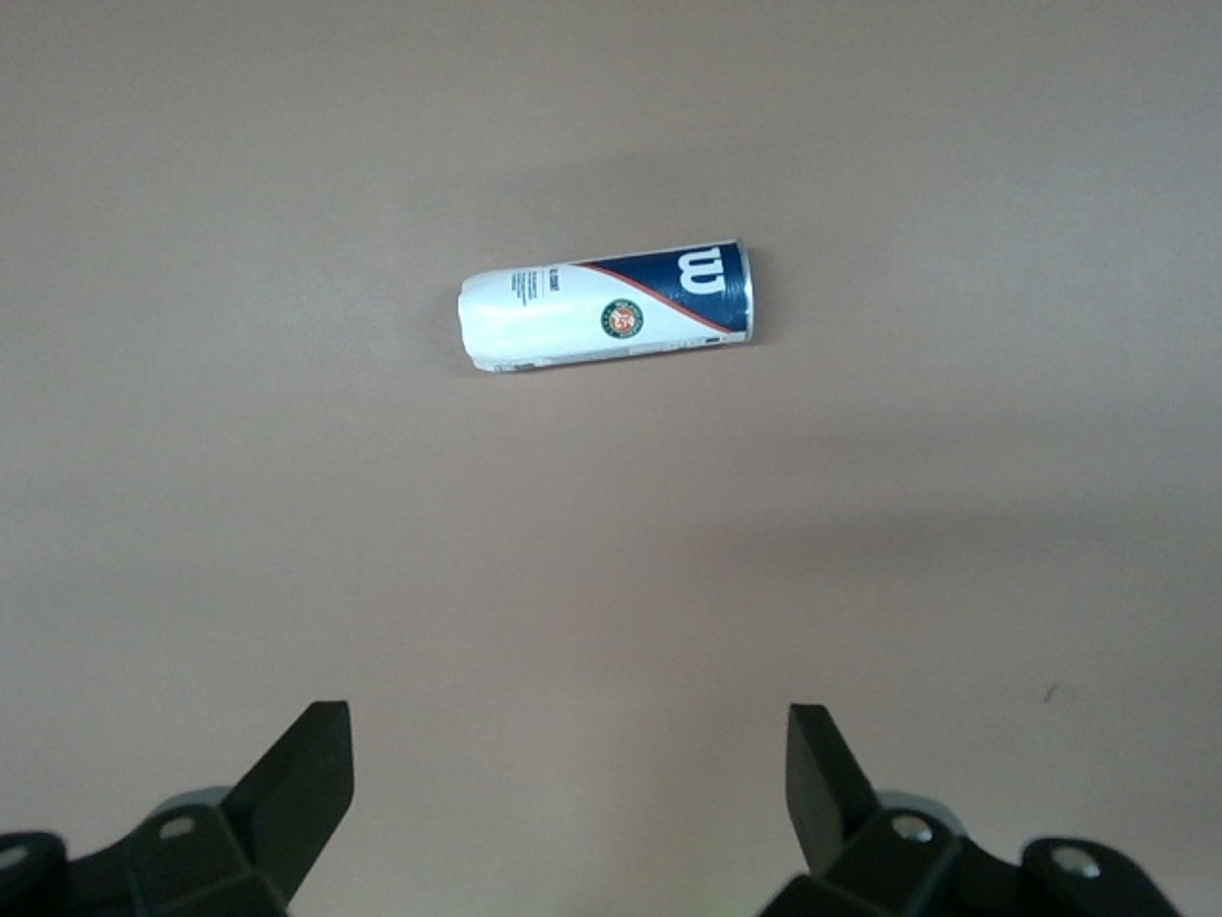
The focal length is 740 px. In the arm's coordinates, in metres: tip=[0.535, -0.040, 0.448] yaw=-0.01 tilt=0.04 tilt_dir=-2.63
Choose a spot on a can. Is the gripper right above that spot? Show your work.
Can: at (663, 300)
Spot straight below the gripper: (626, 481)
Offset right in the picture ≈ 0.032 m
Offset up in the picture ≈ 0.137 m
Picture right, in the arm's axes = (cos(yaw), sin(yaw)) = (cos(-0.01), sin(-0.01)) = (1.000, -0.010)
Picture up, in the arm's axes = (-sin(yaw), cos(yaw)) = (0.010, 1.000)
Move = offset right · picture right + offset up · picture up = 0.032 · (1.000, -0.010) + 0.137 · (0.010, 1.000) = (0.033, 0.137) m
New position = tip + move = (0.535, -0.040) + (0.033, 0.137) = (0.568, 0.097) m
Distance to move = √(0.033² + 0.137²) = 0.141 m
Lined up (within 0.02 m)? 0.141 ≥ 0.02, so no
